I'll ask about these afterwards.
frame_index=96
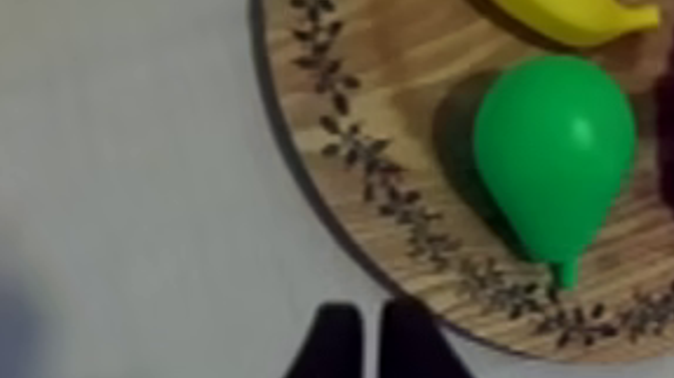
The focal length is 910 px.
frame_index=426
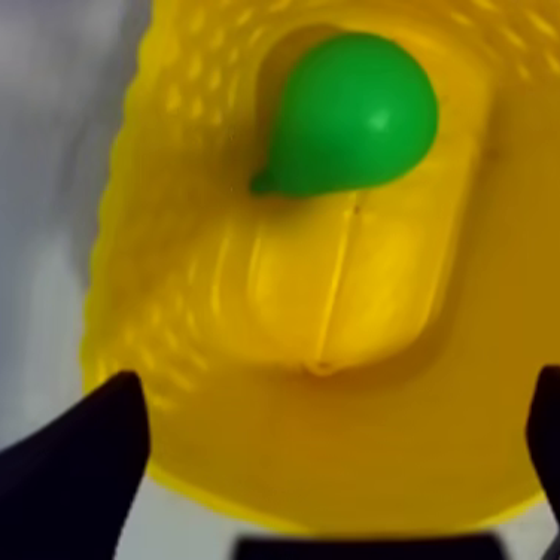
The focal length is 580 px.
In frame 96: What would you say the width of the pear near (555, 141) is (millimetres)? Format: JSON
{"answer_mm": 69}

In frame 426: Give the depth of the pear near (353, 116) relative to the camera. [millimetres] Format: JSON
{"answer_mm": 210}

